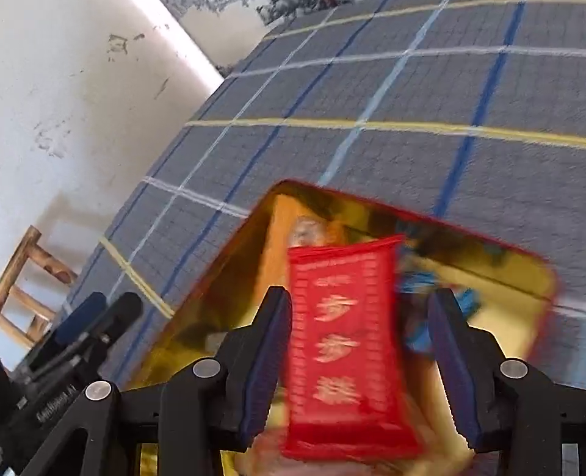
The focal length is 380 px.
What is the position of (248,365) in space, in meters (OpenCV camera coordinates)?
(-0.011, 0.031, 0.087)

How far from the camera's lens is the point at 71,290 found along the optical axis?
1.569ft

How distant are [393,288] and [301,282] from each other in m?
0.046

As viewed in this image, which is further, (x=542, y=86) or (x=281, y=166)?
(x=281, y=166)

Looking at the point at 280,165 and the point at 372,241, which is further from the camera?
the point at 280,165

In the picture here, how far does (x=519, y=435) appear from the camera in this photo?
5.4cm

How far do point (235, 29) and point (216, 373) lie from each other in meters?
0.929

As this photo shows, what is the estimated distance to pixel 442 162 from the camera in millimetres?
235

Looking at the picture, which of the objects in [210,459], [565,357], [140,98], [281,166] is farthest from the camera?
[140,98]

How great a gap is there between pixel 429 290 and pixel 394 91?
0.699 ft

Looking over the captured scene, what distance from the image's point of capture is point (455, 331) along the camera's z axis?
9.1 centimetres

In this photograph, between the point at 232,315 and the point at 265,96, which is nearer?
the point at 232,315

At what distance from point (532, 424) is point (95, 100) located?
3.616 ft

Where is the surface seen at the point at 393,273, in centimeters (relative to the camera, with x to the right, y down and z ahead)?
(4.6, 1.7, 17.0)

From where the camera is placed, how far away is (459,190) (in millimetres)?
215

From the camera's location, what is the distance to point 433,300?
107mm

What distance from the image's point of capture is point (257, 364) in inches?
3.49

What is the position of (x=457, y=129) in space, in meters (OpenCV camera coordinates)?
(0.117, -0.077, 0.242)

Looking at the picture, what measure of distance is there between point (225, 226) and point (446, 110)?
211mm

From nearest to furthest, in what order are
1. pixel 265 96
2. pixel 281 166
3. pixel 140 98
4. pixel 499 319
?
pixel 499 319 < pixel 281 166 < pixel 265 96 < pixel 140 98

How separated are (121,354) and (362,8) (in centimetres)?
53.9

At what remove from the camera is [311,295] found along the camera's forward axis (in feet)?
0.595

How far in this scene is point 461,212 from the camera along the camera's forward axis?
206 millimetres
